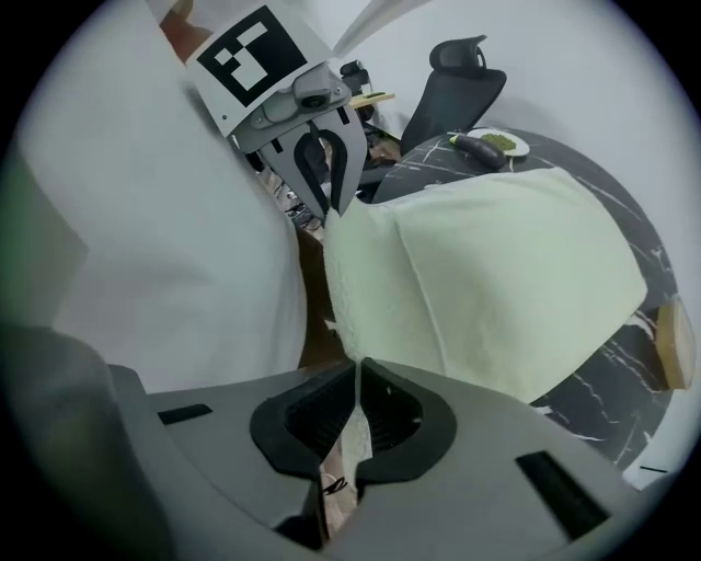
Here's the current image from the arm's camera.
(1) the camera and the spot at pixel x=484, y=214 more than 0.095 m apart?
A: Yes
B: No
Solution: A
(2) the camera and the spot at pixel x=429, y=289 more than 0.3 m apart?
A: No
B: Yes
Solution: A
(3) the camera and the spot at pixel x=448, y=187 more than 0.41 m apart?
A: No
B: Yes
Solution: A
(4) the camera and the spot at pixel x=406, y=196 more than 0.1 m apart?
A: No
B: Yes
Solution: B
